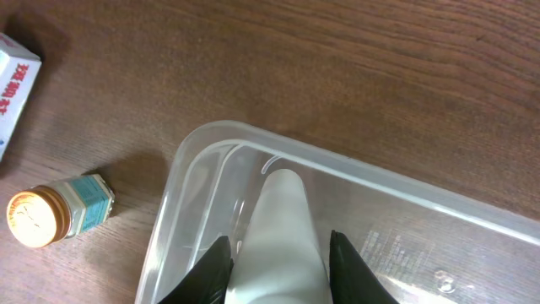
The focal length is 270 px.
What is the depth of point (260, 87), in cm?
19.1
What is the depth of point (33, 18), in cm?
21.6
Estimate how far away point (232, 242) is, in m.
0.206
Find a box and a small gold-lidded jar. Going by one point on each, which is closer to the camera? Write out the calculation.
Box: pixel (19, 62), depth ≈ 19.8 cm
Small gold-lidded jar: pixel (56, 209), depth ≈ 17.5 cm
Comparison: 17.5 < 19.8
Closer to the camera: small gold-lidded jar
